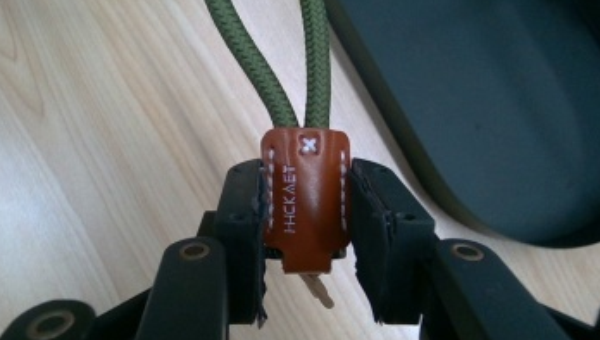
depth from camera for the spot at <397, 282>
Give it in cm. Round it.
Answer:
8
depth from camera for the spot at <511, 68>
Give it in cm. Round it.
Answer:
25
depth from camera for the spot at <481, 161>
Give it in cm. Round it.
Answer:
24
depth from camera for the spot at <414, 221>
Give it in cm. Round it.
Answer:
8
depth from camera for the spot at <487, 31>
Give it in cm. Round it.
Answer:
25
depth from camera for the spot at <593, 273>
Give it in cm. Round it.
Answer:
24
